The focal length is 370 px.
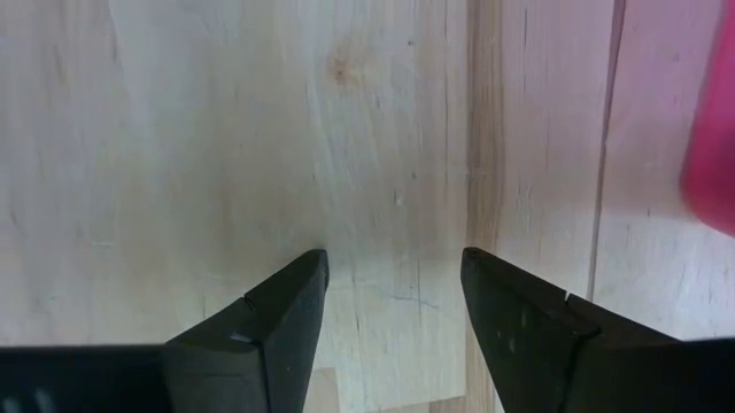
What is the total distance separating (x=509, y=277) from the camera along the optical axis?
0.09 metres

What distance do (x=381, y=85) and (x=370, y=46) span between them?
0.01m

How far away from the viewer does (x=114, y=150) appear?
93 mm

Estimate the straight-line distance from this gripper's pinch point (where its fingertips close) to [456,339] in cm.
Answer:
3.4

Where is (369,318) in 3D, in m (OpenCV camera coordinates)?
(0.001, 0.034, 0.115)

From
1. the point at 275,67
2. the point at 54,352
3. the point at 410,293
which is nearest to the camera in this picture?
the point at 54,352

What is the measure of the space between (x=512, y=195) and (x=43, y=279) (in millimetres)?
132

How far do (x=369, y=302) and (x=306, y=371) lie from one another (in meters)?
0.03

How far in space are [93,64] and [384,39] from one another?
7.0 cm

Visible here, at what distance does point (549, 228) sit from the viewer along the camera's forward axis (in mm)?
118

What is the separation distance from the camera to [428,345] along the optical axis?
121 mm

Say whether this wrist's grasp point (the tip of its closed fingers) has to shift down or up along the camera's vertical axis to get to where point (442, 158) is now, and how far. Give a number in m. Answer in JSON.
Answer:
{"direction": "up", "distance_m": 0.032}

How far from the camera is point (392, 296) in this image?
0.12 meters

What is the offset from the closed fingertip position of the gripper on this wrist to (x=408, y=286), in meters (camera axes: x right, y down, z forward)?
(0.002, 0.006, 0.006)

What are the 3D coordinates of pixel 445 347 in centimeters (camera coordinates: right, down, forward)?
(2.6, 4.6, 12.2)

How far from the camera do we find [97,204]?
3.74 inches

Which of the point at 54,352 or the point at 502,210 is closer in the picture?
the point at 54,352

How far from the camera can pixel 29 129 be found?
3.48 inches

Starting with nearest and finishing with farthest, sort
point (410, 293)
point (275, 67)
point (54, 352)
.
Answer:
point (54, 352)
point (275, 67)
point (410, 293)

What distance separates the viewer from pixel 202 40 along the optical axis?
0.09m

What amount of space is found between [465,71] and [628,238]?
0.08 m

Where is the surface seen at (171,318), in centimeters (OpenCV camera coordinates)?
(-5.5, 3.1, 10.5)

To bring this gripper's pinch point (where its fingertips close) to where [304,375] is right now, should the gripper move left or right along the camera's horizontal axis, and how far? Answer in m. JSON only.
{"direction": "left", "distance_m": 0.025}

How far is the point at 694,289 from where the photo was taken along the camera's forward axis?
0.438 ft

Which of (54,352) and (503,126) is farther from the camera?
(503,126)

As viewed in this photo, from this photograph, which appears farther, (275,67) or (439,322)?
(439,322)
